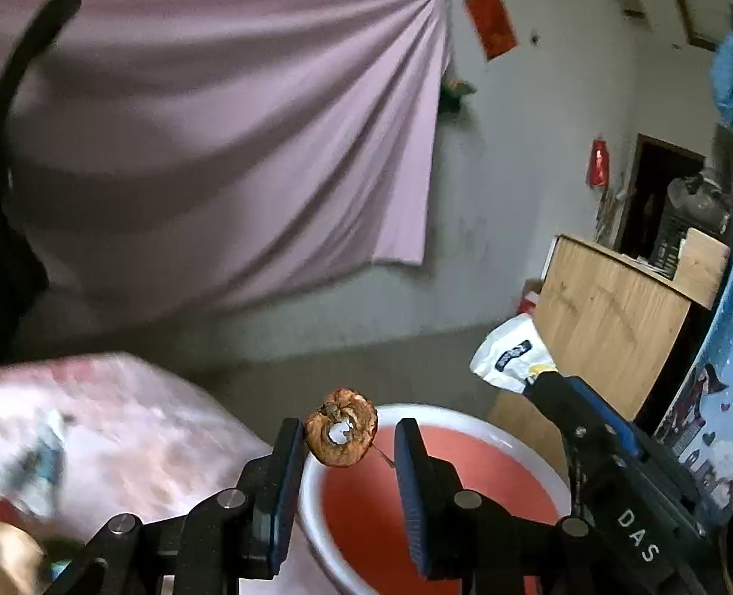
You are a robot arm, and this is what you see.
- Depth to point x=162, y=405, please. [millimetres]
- 248 mm.
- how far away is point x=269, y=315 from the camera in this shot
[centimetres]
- 121.9 cm.
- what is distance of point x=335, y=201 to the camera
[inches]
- 45.1 in.
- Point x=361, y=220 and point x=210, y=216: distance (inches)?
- 20.5 in.
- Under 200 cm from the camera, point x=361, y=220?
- Yes.
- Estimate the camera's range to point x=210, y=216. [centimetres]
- 92.6 cm.
